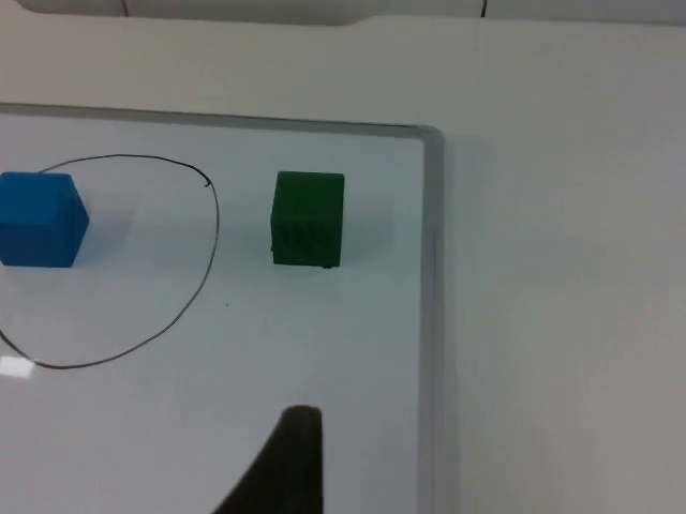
If the image were mirrored left to right before planning, on which side, right or left, would the blue cube located at <44, 216> appear?
A: right
B: left
=> A
If you cut the photo in half but wanted to keep the blue cube located at <44, 216>, which half would you throw away, left or right?
A: left
B: right
=> B
